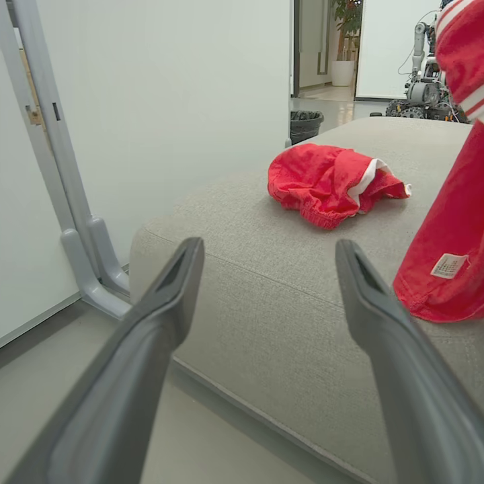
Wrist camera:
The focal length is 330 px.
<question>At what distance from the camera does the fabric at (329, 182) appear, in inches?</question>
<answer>Around 17.7 in.</answer>
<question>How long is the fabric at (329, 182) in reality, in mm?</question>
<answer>Somewhere around 170 mm.</answer>
